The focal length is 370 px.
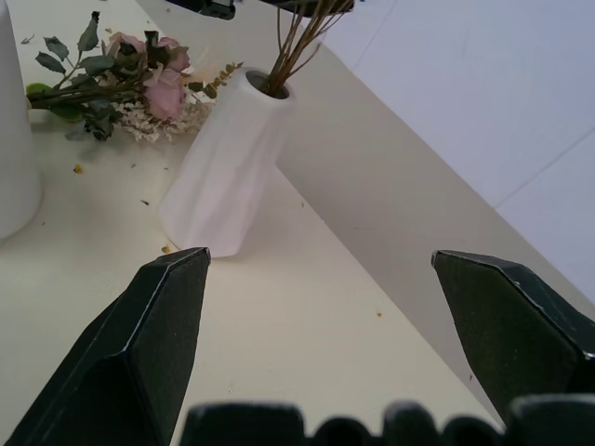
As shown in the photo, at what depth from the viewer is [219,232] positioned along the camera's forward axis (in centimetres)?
28.0

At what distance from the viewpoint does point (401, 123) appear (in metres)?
0.706

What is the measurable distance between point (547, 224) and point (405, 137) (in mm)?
284

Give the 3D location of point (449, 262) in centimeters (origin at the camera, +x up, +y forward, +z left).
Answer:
(-1.0, 9.2, -3.9)

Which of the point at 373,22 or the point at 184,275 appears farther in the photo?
the point at 373,22

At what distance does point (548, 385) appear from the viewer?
62 millimetres

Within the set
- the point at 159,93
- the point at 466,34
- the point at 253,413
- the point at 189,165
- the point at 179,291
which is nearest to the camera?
the point at 253,413

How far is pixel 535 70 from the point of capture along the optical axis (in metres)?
0.547

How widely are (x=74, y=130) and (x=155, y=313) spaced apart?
32.5 cm

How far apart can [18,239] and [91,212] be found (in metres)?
0.053

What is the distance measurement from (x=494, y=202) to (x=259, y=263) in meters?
0.492

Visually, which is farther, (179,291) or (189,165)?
(189,165)

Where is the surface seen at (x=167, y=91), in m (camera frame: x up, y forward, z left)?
(0.120, 0.334, 0.115)

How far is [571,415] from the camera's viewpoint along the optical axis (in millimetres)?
50

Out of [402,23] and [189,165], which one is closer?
[189,165]

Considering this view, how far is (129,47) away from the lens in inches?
13.07

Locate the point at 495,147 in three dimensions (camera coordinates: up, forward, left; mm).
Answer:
(127, 611, -341)

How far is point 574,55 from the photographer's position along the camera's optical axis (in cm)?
51.4

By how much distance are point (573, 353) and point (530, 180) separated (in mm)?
643

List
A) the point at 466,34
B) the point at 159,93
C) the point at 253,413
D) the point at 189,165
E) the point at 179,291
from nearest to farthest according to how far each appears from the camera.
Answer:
the point at 253,413, the point at 179,291, the point at 189,165, the point at 159,93, the point at 466,34

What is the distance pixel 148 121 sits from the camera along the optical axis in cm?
35.4

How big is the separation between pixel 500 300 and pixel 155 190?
0.310m

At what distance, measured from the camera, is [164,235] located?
0.304 meters
